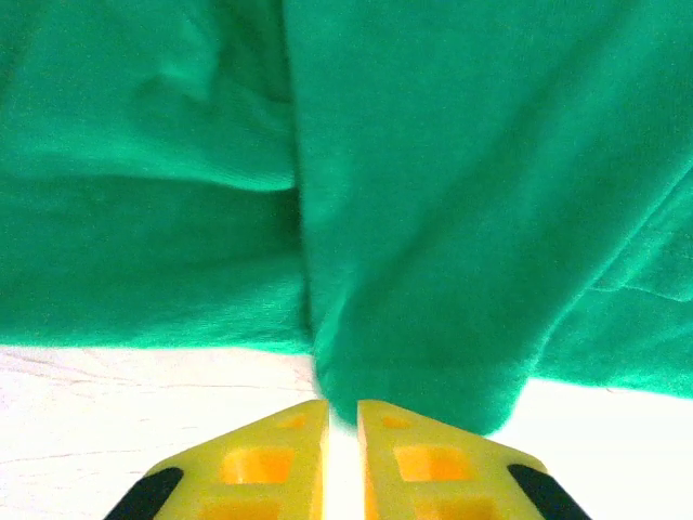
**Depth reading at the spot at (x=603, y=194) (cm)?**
About 12 cm.

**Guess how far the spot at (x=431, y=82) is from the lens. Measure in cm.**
About 10 cm.

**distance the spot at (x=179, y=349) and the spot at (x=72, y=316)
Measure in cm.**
About 3 cm.

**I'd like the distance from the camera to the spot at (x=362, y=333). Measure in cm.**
About 13 cm.

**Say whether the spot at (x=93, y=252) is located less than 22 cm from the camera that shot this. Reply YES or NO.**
YES.

